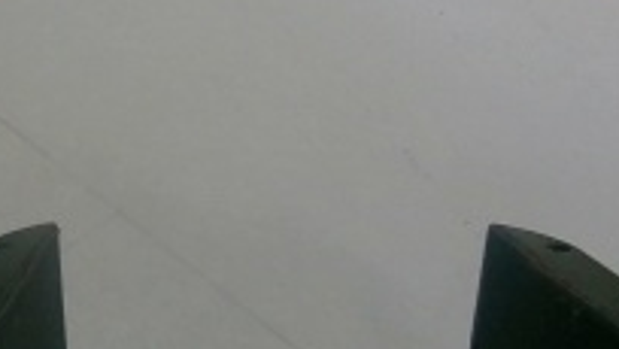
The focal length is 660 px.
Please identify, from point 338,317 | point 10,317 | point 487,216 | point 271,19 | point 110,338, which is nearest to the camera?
point 10,317

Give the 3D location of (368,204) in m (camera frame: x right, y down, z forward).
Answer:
(0.017, 0.009, 0.200)

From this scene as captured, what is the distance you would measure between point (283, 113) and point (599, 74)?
5.59 inches

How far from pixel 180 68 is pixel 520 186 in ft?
0.39

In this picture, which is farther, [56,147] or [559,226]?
[559,226]

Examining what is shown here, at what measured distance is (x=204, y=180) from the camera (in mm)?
190

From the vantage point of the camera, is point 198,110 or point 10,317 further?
point 198,110

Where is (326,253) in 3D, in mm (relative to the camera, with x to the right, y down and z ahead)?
(4, 22, 182)

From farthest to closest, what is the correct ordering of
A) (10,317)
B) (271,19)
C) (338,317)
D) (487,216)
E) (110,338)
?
(271,19), (487,216), (338,317), (110,338), (10,317)

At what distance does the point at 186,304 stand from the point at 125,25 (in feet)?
0.39

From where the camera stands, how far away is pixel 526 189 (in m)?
0.22

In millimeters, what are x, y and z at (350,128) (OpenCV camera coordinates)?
(13, -15, 224)

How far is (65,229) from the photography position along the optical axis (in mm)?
164

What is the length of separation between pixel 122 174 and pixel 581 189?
0.15m

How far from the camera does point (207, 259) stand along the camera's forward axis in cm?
17.0

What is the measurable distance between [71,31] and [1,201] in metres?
0.08

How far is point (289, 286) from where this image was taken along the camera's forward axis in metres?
0.17

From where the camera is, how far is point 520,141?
0.24 metres

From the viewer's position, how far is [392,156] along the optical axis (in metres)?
0.22

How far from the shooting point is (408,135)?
23.0 centimetres

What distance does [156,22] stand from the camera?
0.24 metres

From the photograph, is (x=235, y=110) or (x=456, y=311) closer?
(x=456, y=311)

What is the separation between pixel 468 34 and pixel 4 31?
0.18 metres
